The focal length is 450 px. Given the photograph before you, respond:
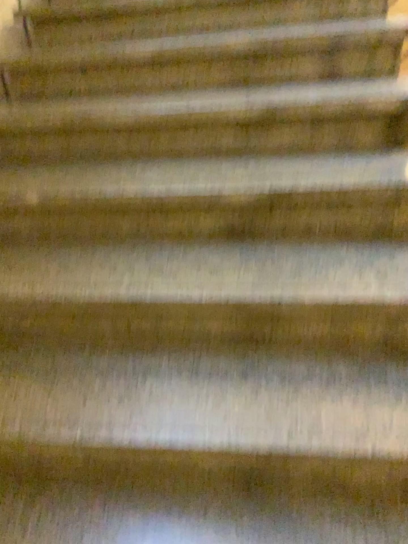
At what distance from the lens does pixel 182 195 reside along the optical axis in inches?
52.6

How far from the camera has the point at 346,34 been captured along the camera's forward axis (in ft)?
5.81

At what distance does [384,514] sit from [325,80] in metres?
1.41

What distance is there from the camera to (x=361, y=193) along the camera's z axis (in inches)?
49.3

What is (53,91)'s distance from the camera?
5.98 ft

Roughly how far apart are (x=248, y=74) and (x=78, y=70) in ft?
2.24

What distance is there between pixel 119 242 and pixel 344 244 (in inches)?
27.4

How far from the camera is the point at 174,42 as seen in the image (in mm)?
1912

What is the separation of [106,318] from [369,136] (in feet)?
3.26

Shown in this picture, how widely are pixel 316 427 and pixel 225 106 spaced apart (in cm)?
109

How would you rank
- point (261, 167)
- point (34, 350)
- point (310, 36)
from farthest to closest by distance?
point (310, 36), point (261, 167), point (34, 350)

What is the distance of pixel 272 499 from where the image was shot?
101 cm

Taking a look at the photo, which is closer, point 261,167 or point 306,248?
point 306,248

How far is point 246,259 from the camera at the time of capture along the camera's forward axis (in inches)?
51.3

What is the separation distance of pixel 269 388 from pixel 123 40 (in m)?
1.62

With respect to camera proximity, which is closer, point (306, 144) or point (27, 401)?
point (27, 401)

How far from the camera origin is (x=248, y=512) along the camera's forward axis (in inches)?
38.9

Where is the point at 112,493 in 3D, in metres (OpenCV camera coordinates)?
(-0.21, 0.53, 1.05)

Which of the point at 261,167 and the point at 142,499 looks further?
the point at 261,167

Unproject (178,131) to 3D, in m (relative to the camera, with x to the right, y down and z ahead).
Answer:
(-0.08, -0.46, 1.54)

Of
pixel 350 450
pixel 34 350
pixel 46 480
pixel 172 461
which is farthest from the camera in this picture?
pixel 34 350

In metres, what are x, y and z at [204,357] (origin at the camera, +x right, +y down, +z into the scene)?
(0.00, 0.24, 1.19)

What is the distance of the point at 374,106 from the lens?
1.40 m
